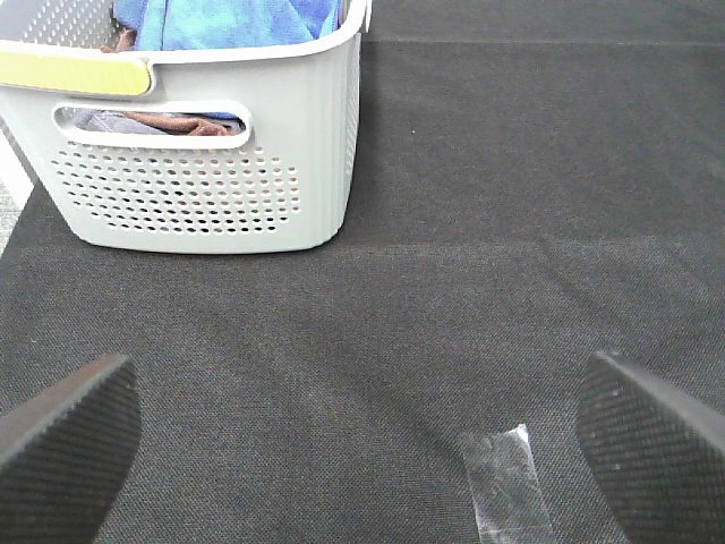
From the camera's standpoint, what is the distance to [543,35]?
2.302 feet

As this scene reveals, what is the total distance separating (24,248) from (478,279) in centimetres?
37.0

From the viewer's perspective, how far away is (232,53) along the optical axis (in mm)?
306

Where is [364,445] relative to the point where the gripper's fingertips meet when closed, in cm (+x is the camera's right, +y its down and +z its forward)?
(0.3, 9.5, 23.8)

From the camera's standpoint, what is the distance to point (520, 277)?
451 mm

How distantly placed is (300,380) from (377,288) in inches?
3.81

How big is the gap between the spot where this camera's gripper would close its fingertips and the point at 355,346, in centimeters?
28.9

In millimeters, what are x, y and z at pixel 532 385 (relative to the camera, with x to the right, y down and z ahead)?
(119, 96, 388)

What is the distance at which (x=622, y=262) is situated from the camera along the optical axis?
0.463m

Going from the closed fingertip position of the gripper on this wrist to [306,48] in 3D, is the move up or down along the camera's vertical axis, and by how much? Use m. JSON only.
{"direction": "up", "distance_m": 0.142}

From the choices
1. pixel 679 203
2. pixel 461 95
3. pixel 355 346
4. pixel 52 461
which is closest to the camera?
pixel 52 461

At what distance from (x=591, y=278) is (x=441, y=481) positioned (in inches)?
8.25

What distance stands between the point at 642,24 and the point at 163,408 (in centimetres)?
71.9

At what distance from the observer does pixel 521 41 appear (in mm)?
691

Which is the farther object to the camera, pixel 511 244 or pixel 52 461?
pixel 511 244

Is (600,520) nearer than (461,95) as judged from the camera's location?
Yes

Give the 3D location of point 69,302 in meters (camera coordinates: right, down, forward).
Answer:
(-0.220, 0.041, 0.428)

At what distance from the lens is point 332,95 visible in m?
0.347

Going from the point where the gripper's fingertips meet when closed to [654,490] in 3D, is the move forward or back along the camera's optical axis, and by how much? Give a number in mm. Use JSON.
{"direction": "back", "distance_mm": 25}

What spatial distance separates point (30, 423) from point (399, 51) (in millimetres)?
649

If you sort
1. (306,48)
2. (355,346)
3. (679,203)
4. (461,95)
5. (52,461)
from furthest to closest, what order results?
(461,95), (679,203), (355,346), (306,48), (52,461)

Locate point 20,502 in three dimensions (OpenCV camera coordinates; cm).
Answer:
(-4.8, 3.6, 8.0)

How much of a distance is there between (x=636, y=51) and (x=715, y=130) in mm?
156

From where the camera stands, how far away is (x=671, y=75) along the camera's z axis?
0.646 m

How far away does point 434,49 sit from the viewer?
678mm

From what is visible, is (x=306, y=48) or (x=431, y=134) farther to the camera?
(x=431, y=134)

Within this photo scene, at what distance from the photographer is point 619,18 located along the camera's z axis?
730 millimetres
